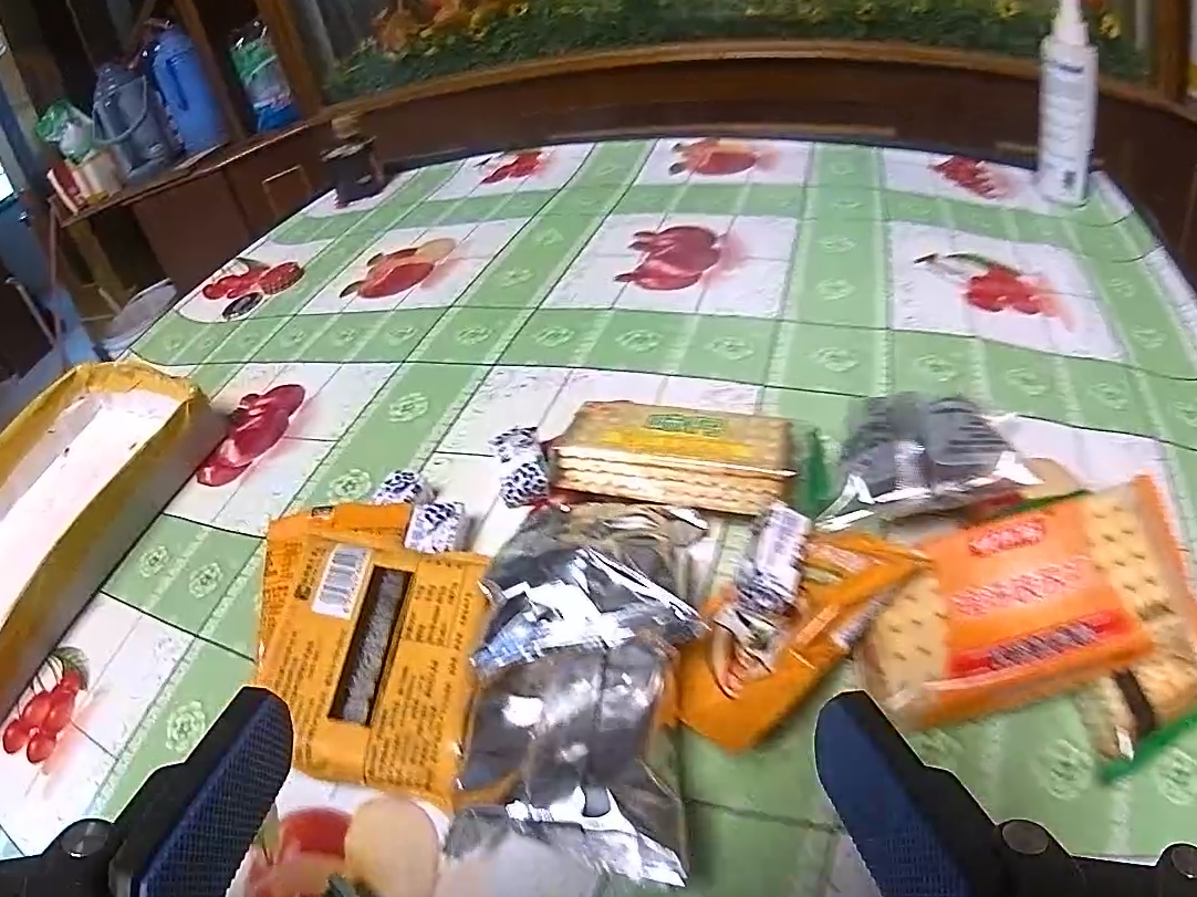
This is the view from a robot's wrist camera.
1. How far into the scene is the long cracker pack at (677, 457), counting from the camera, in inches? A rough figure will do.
10
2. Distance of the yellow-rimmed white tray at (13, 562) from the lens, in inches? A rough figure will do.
14
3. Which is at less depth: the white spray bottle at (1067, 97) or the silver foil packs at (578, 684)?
silver foil packs
